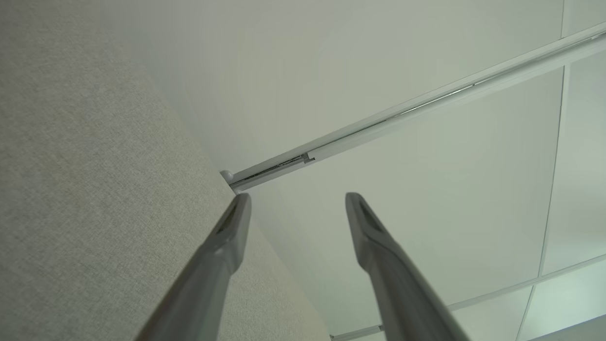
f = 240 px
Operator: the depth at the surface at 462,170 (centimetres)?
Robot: 78.8cm
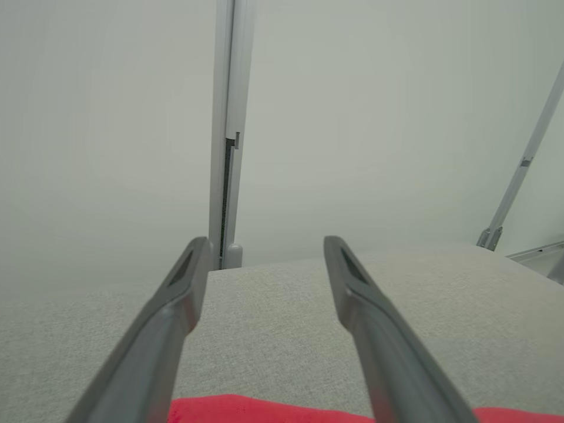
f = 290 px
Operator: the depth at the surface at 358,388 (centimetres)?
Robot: 23.2cm
